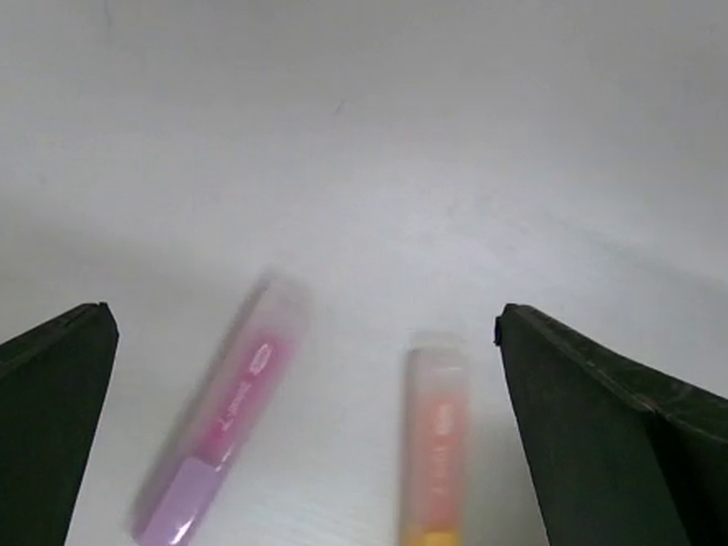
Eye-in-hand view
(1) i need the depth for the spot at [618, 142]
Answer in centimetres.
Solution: 28.7 cm.
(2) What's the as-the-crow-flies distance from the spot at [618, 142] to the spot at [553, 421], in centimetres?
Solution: 20.3 cm.
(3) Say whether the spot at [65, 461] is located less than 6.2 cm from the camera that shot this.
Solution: No.
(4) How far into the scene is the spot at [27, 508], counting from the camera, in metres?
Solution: 0.107 m.
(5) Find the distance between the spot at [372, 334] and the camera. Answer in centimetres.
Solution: 27.6 cm.
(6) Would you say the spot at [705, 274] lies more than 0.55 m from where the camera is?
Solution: No.
